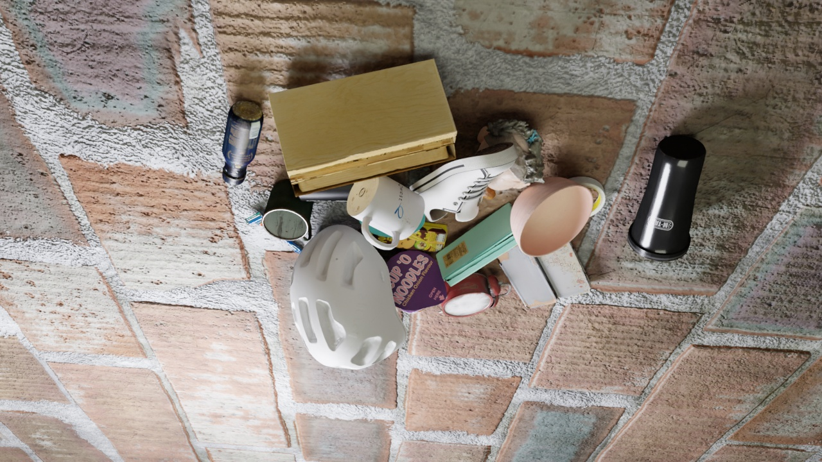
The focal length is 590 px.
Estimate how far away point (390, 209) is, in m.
0.91
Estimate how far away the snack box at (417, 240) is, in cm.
115.8
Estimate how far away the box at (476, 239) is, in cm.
112.0
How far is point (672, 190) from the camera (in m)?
0.96
